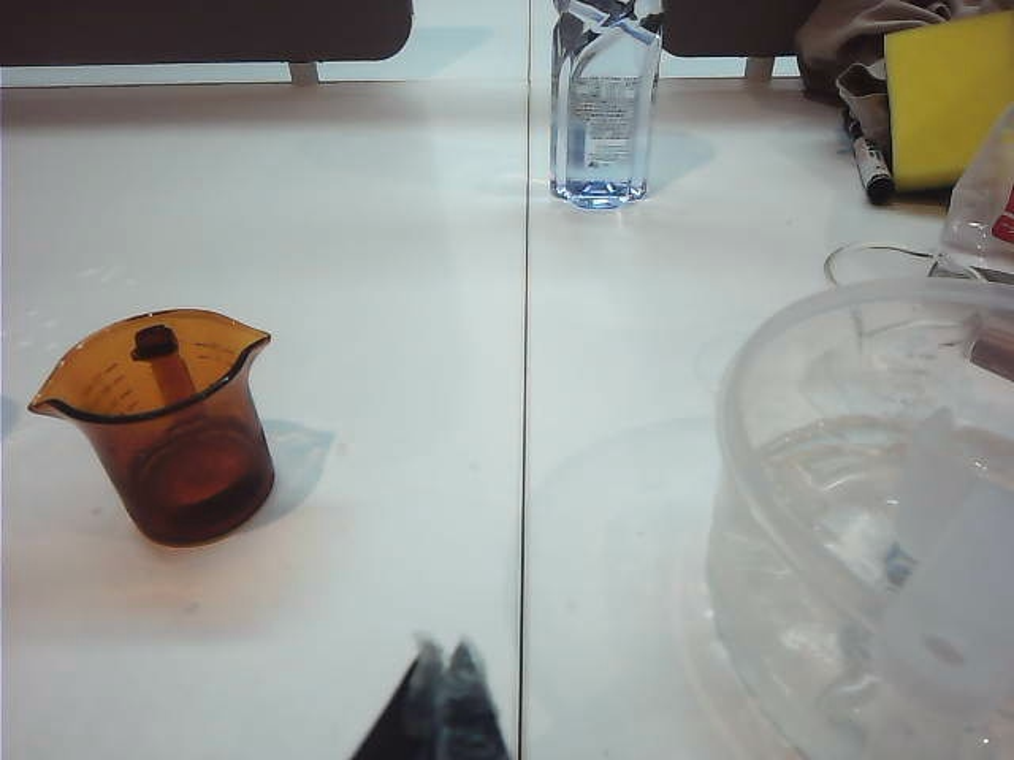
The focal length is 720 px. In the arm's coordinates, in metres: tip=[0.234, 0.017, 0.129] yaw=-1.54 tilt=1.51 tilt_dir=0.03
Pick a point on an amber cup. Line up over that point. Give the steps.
Amber cup: pixel (167, 429)
Spot straight below the gripper: below the picture
Offset right in the picture ≈ -0.098 m
Offset up in the picture ≈ 0.108 m
Picture right, in the arm's axes = (cos(yaw), sin(yaw)) = (cos(-1.54), sin(-1.54)) = (0.031, -1.000)
Picture up, in the arm's axes = (-sin(yaw), cos(yaw)) = (1.000, 0.031)
Move = offset right × picture right + offset up × picture up = -0.098 × (0.031, -1.000) + 0.108 × (1.000, 0.031) = (0.105, 0.101) m
New position = tip + move = (0.234, 0.017) + (0.105, 0.101) = (0.339, 0.118) m
Distance to move = √(0.105² + 0.101²) = 0.146 m
Lined up before the move (within 0.02 m)? 0.146 ≥ 0.02, so no
